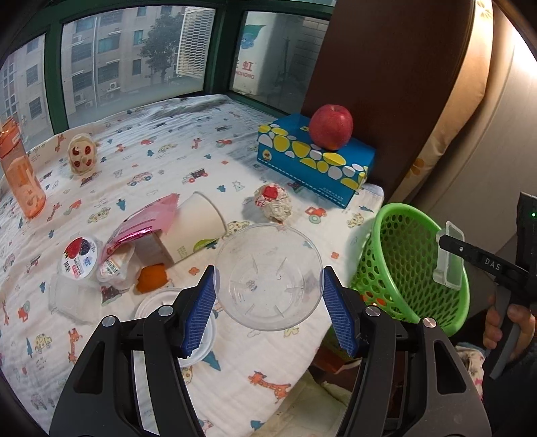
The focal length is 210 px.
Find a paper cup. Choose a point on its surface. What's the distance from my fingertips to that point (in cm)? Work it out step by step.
Where the fingertips would meet: pixel (269, 271), depth ~ 13.1 cm
Paper cup: pixel (198, 223), depth ~ 24.6 cm
Ahead = object depth - fingertip depth = 24.6 - 13.1 = 11.5 cm
Right of the fingertips ~ -8.8 cm
Down from the fingertips ~ -2.7 cm
Distance = sqrt(ahead**2 + right**2 + down**2) = sqrt(11.5**2 + (-8.8)**2 + (-2.7)**2) = 14.7 cm
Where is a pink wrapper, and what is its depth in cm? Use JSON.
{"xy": [153, 217], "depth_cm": 21.1}
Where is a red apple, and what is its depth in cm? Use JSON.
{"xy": [331, 123], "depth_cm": 32.0}
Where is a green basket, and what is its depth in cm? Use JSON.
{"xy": [379, 273], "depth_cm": 24.4}
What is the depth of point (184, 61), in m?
0.56
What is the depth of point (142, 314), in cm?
18.9
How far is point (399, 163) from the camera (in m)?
0.40
